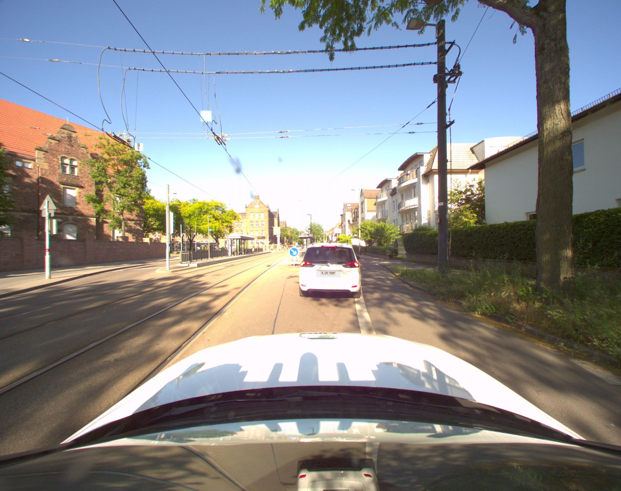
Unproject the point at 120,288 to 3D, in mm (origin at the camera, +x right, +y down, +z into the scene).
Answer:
(-7820, 1746, 9328)

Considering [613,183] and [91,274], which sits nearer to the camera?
[613,183]

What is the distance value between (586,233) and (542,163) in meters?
4.05

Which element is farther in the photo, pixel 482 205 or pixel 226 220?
pixel 226 220

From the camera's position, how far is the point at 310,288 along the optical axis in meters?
6.39

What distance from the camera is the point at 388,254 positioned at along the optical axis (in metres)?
23.3

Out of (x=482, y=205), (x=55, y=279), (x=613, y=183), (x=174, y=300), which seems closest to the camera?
(x=174, y=300)

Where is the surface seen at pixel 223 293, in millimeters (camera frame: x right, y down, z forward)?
(-2989, 1608, 7626)

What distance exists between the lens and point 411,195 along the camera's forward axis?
27.3 meters

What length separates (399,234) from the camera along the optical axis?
30.8m

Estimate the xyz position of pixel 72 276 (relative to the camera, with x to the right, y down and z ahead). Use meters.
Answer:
(-12.99, 1.72, 12.44)

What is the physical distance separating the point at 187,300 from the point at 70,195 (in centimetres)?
3834

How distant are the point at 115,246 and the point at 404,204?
3147cm

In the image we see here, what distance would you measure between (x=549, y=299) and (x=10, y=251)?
83.3 feet

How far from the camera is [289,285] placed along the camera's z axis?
8.92m

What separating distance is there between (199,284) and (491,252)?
41.5 feet

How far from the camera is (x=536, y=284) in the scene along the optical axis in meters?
4.74

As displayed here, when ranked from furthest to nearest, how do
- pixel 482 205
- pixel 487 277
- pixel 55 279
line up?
pixel 482 205 → pixel 55 279 → pixel 487 277

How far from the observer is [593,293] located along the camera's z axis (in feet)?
14.2

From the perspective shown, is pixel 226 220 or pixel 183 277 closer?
pixel 183 277

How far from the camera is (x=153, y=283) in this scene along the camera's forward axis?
33.3ft

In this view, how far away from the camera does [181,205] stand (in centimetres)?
5618

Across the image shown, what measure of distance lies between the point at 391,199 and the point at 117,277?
32.0 meters
